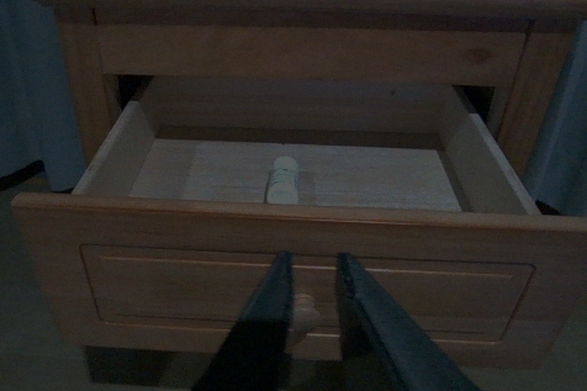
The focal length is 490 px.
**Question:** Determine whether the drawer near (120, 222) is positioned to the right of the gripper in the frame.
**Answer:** no

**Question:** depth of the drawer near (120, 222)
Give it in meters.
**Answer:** 0.291 m

